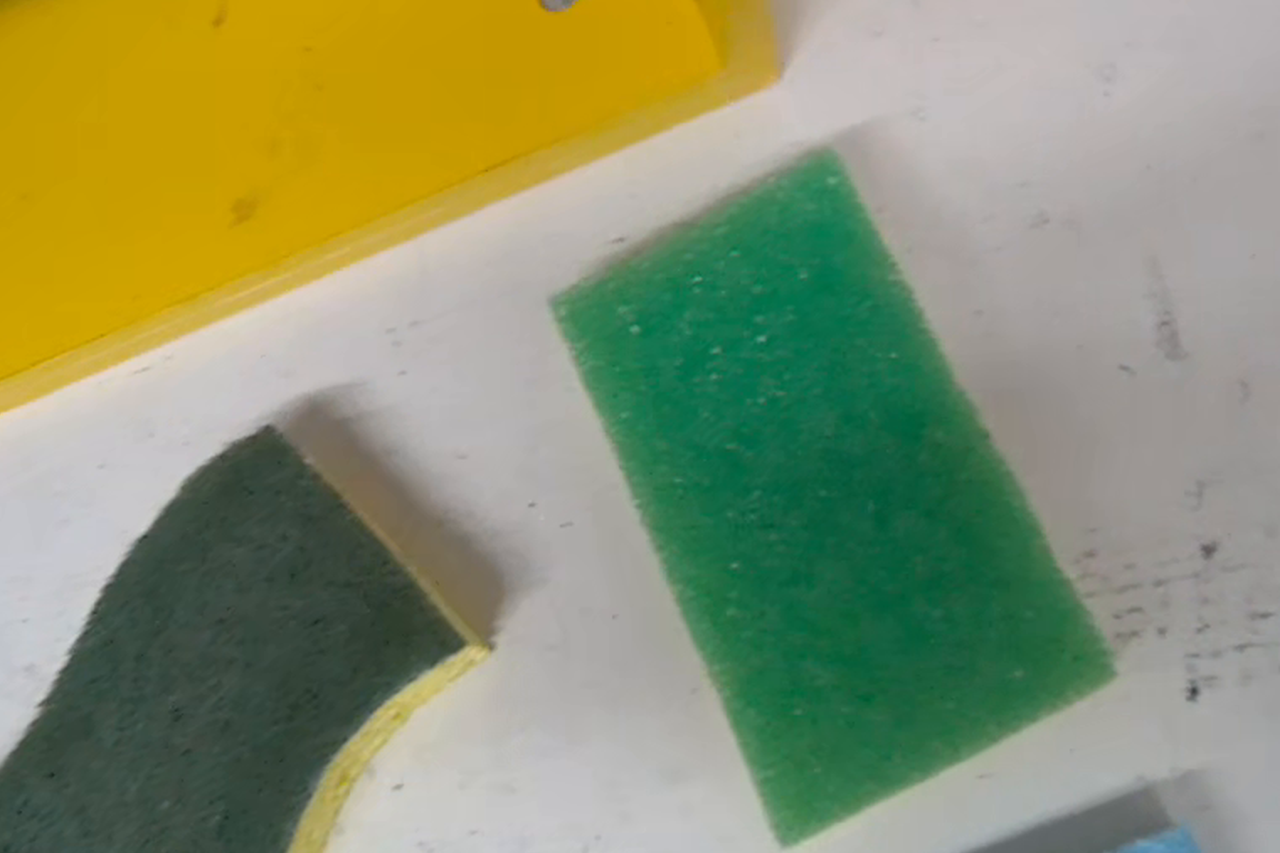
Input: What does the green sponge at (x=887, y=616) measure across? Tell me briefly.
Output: I'd estimate 6.5 cm.
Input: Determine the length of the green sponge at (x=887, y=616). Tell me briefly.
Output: close to 11.2 cm
